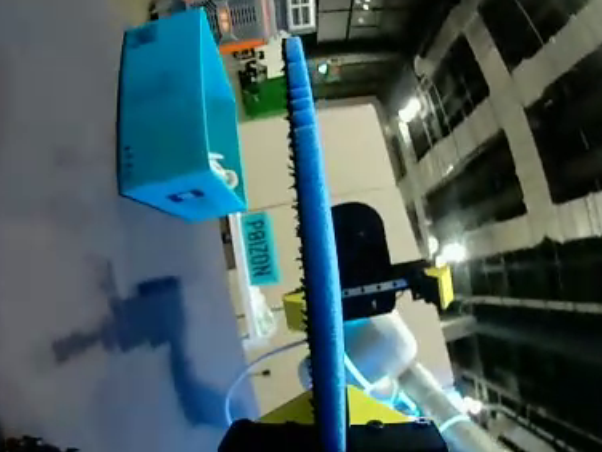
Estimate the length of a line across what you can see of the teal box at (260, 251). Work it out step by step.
Real size ≈ 40.1 cm
Edges: (255, 214), (265, 284)
Size in the image = √((265 − 255)² + (284 − 214)²) = 71 px
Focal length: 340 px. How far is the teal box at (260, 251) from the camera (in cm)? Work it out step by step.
Distance = focal length × real size / size in the image = 340 × 40.1 / 71 = 192.0 cm
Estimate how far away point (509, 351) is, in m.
5.596
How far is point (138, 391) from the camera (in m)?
0.349
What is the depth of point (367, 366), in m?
0.467
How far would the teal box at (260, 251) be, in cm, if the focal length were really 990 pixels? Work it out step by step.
Distance = focal length × real size / size in the image = 990 × 40.1 / 71 = 559.1 cm
